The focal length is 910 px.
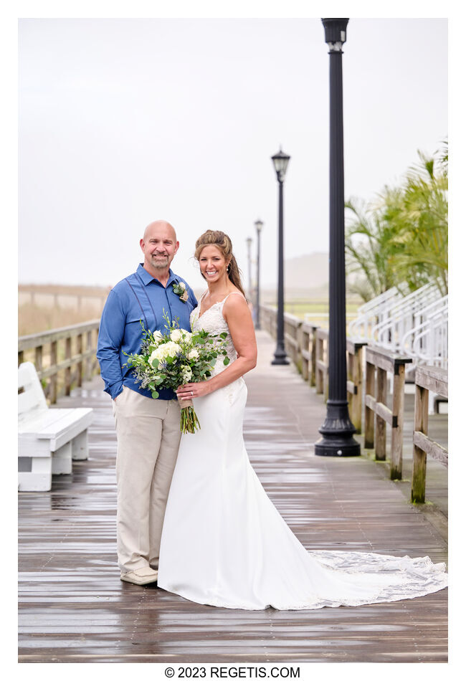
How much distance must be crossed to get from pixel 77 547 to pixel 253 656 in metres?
1.99

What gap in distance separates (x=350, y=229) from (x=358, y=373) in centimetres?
1279

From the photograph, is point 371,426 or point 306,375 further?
point 306,375

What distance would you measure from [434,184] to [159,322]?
11397 mm

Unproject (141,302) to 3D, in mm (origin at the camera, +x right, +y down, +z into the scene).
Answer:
(-470, -193, 4676)

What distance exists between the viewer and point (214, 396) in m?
4.60

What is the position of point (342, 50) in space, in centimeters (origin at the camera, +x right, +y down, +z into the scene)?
(99, -262, 821)

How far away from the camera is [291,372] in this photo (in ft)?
57.1

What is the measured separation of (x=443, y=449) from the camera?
5.71m

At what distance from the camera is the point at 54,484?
7.16 metres

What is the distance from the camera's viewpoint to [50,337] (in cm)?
1193

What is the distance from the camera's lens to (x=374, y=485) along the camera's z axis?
7.09 meters

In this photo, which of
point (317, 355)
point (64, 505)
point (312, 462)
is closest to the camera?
point (64, 505)

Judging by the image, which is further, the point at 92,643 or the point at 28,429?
the point at 28,429

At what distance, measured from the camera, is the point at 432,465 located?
26.5 ft

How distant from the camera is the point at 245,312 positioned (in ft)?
15.0

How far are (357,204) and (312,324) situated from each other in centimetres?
811

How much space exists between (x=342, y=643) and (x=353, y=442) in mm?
4649

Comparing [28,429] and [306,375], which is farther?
[306,375]

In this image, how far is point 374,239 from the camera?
2200cm

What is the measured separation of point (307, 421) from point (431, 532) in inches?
197

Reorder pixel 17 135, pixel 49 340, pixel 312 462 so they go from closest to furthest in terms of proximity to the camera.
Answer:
pixel 17 135 → pixel 312 462 → pixel 49 340

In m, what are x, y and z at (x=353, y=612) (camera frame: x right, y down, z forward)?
(0.57, 1.27, 4.26)
